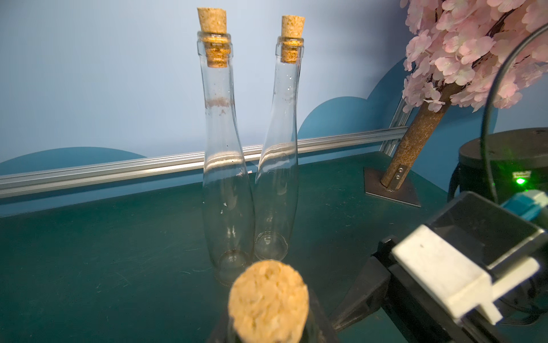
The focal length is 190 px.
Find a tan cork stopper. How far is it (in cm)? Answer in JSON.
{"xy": [269, 291], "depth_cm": 7.4}
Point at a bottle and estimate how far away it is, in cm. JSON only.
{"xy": [276, 177], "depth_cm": 25.2}
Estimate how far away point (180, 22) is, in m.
0.352
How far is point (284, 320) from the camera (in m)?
0.068
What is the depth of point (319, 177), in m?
0.585
